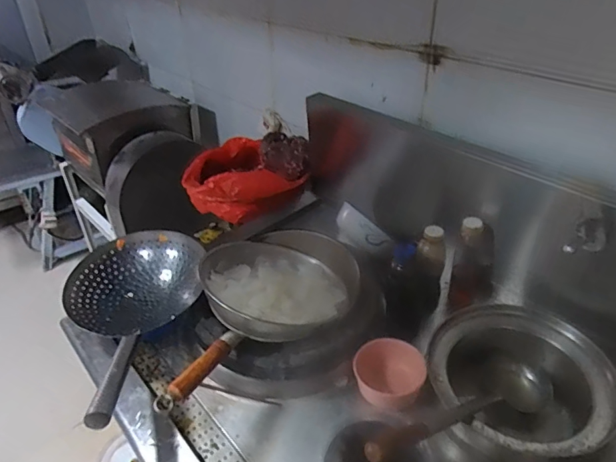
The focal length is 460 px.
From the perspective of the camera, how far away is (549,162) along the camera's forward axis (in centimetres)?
104.1

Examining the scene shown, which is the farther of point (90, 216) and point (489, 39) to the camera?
point (90, 216)

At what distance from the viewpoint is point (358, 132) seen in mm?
1378

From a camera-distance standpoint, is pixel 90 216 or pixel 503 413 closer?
pixel 503 413

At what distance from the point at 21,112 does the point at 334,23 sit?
1.308 metres

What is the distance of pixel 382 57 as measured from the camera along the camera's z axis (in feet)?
3.702

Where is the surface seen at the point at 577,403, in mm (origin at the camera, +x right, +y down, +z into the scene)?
(502, 323, 851)

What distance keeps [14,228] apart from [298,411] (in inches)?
83.32

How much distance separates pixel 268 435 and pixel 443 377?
32.5 centimetres

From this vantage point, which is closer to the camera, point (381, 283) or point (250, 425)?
point (250, 425)

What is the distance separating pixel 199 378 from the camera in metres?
0.724

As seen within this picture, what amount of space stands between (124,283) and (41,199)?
1342mm

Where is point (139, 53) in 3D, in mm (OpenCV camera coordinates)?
(-859, -904, 2324)

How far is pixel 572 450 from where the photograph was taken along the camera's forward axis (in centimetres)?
69.6

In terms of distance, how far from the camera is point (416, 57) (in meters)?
1.050

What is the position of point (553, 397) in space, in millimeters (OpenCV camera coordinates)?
(465, 316, 865)

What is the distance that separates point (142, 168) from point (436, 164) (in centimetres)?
100.2

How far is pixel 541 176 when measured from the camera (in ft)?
3.478

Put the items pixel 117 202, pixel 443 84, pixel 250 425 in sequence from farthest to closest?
pixel 117 202 > pixel 443 84 > pixel 250 425

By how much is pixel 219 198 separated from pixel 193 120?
2.342 ft

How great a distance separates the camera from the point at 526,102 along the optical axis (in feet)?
3.333

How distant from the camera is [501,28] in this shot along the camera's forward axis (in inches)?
37.63

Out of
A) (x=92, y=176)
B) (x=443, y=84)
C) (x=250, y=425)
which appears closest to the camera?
(x=250, y=425)
